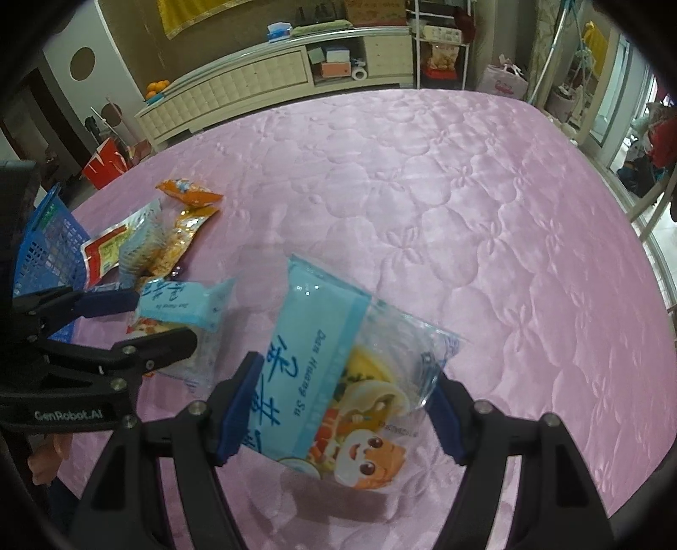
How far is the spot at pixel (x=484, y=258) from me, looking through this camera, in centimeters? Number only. 16.5
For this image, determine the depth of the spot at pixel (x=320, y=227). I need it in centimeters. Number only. 19.9
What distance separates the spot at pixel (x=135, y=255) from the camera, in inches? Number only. 7.4
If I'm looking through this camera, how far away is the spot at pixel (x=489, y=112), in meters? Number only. 0.259
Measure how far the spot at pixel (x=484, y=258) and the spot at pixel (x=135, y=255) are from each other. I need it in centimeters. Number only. 29.8
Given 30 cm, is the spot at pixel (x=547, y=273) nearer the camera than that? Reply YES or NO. YES
